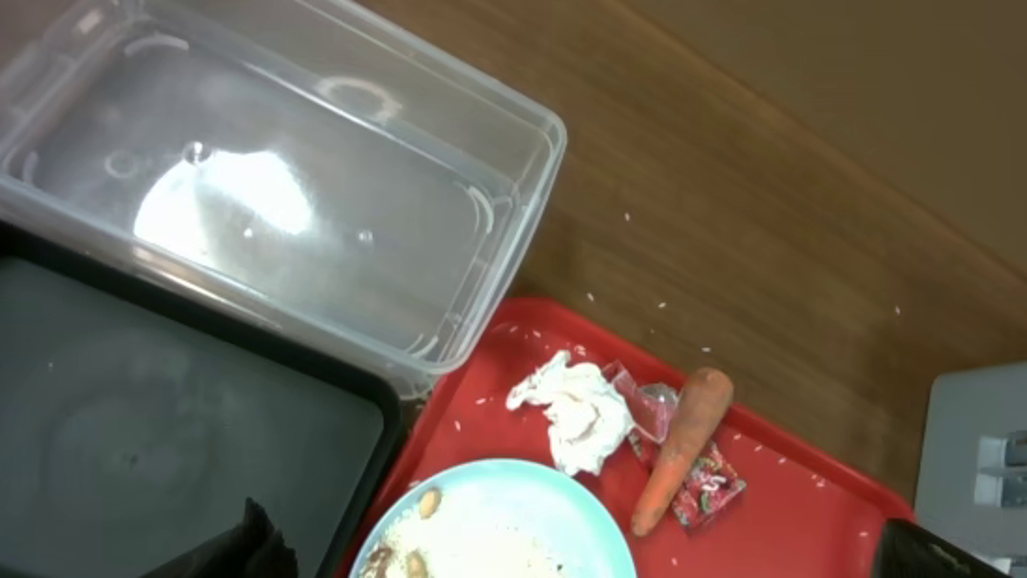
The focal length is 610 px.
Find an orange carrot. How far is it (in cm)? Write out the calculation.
Location: (704, 401)
Opposite edges: (637, 533), (718, 371)
Size in the image = sqrt((718 - 637)^2 + (533 - 371)^2) = 181 px
True size ≈ 12.7 cm
Depth = focal length * true size / size in the image = 610 * 12.7 / 181 = 42.8 cm
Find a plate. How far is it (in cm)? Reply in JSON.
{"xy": [517, 491], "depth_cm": 40.5}
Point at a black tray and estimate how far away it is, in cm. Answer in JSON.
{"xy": [115, 356], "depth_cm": 35.9}
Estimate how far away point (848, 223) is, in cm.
58.3
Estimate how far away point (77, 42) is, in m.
0.403
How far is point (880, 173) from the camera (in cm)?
61.0
